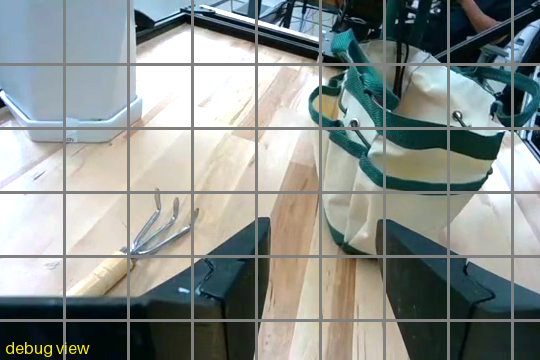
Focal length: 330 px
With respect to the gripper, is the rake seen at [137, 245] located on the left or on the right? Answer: Left.
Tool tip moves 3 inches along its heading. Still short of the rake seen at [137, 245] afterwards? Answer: Yes.
